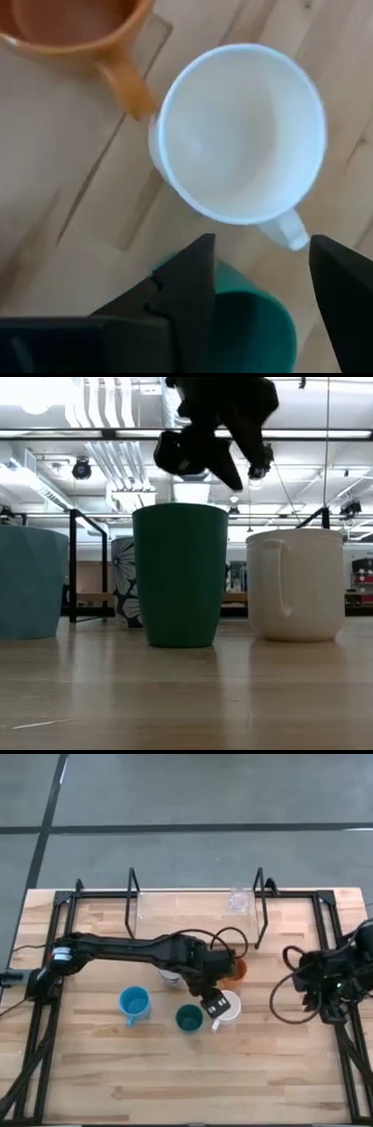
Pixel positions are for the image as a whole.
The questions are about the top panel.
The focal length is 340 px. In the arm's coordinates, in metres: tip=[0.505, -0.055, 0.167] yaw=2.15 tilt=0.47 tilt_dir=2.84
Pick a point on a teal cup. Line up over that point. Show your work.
Teal cup: pixel (256, 317)
Going straight down, the gripper lands at: (213, 224)
Gap right in the image: about 0.038 m
Gap up in the image: about -0.064 m
Image right, in the arm's axes = (cos(yaw), sin(yaw)) = (cos(2.15), sin(2.15)) = (-0.547, 0.837)
Image up, in the arm's axes = (-sin(yaw), cos(yaw)) = (-0.837, -0.547)
Move = gap right * image right + gap up * image up = 0.038 * (-0.547, 0.837) + (-0.064) * (-0.837, -0.547) = (0.033, 0.067) m
Target = tip + move = (0.505, -0.055) + (0.033, 0.067) = (0.538, 0.012) m
Distance to move = sqrt(0.033^2 + 0.067^2) = 0.075 m
Lined up to begin with (within 0.02 m)? 0.075 >= 0.02, so no
